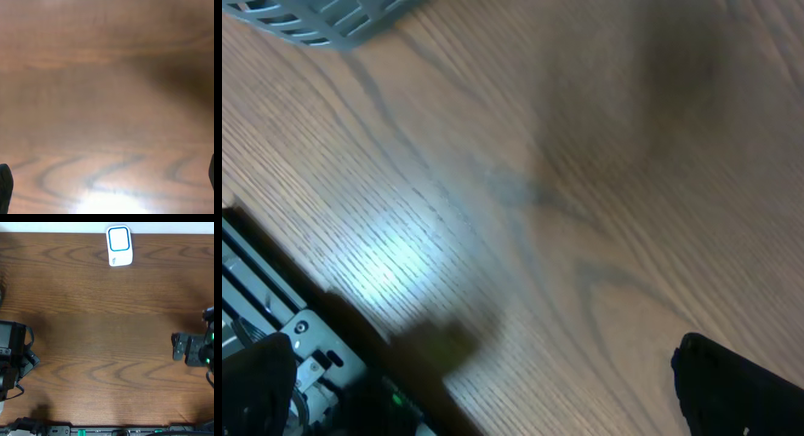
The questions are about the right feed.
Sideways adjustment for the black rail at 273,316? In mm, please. Close to 164 millimeters left.
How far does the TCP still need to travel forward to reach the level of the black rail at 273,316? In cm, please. Roughly 17.3 centimeters.
